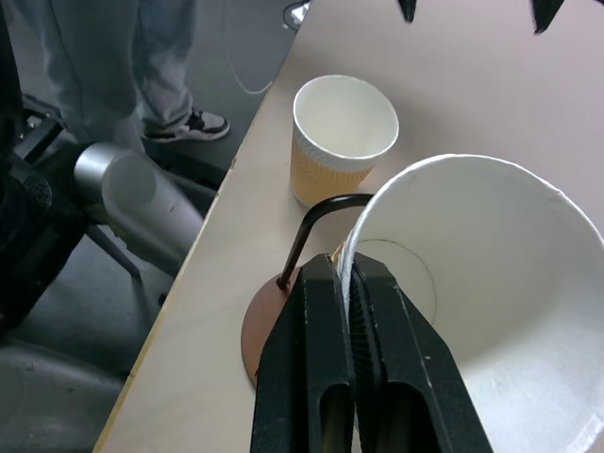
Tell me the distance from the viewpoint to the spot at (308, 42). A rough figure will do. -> 39 cm
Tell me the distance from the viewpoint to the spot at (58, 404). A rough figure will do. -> 37 cm
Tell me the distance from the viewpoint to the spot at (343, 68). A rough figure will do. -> 38 cm
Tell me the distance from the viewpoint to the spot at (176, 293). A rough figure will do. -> 26 cm
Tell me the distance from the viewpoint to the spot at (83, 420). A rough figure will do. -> 39 cm
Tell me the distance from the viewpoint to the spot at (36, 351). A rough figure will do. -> 37 cm
